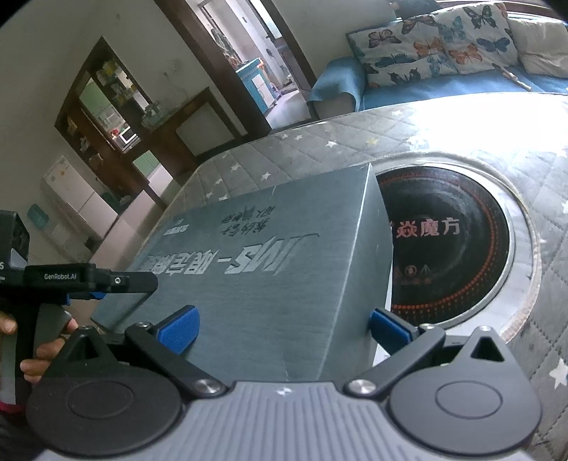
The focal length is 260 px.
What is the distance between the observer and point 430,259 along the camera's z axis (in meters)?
0.241

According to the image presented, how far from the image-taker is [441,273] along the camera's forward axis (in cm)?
22.6

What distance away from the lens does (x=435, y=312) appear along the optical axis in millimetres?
206

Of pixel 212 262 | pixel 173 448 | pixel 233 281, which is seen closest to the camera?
pixel 173 448

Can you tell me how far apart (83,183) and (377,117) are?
4.362 metres

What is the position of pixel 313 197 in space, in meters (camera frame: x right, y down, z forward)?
(0.018, -0.032, 0.169)

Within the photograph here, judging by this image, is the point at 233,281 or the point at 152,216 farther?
the point at 152,216

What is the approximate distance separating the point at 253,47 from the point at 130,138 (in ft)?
8.156

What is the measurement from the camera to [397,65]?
3.984ft

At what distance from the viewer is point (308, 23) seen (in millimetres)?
1415

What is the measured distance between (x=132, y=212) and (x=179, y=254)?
157.91 inches

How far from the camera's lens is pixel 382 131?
16.49 inches

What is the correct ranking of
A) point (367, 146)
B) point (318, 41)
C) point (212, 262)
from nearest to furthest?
point (212, 262), point (367, 146), point (318, 41)

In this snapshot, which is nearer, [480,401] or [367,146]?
[480,401]

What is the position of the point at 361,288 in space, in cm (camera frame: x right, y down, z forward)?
(3.7, 2.1, 12.4)

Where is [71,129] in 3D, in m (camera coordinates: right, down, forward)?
(-3.514, -1.914, 2.956)

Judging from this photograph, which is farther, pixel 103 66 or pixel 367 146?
pixel 103 66

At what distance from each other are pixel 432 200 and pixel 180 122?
90.44 inches

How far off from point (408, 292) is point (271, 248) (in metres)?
0.156

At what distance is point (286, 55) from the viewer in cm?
226.4

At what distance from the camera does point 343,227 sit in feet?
0.449

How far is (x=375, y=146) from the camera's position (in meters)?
0.400

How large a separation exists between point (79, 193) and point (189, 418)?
4.478m
